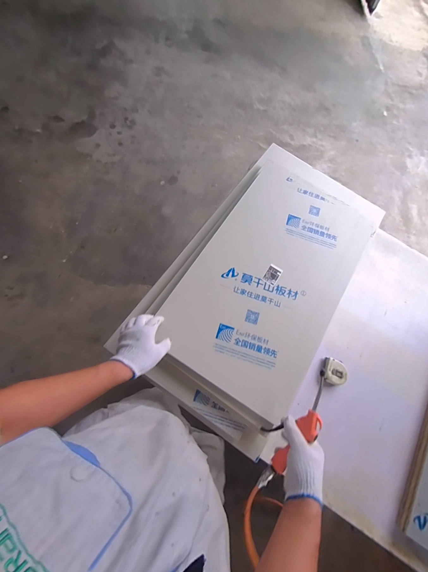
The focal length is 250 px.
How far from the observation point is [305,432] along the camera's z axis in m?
0.503

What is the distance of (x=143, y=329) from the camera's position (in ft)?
1.804

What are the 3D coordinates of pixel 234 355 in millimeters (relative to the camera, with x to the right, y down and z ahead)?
(52, 173, 629)

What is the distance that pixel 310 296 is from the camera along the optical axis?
2.279 feet

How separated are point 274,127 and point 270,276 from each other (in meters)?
1.824

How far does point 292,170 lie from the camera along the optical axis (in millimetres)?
874

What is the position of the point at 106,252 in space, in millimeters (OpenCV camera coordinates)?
(-671, -207, 1559)

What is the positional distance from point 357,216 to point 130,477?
0.877 meters

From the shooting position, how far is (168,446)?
1.235 feet

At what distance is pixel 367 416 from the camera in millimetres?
685

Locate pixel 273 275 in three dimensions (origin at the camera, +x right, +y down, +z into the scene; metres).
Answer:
(0.168, -0.031, 0.707)

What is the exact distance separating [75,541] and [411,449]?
0.817 meters

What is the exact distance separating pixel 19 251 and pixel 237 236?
150.5 centimetres

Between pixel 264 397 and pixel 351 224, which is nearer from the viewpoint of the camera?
pixel 264 397

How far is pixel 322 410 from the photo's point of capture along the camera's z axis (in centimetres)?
69.9

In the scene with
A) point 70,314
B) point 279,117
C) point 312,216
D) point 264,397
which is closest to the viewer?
point 264,397

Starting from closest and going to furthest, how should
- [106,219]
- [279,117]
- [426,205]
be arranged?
[106,219] → [426,205] → [279,117]

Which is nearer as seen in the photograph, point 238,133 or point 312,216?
point 312,216

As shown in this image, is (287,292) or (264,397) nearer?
(264,397)

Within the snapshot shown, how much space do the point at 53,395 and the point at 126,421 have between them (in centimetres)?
13.0

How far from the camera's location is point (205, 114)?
2.029 m

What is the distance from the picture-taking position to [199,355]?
613mm

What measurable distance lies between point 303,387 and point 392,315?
382mm
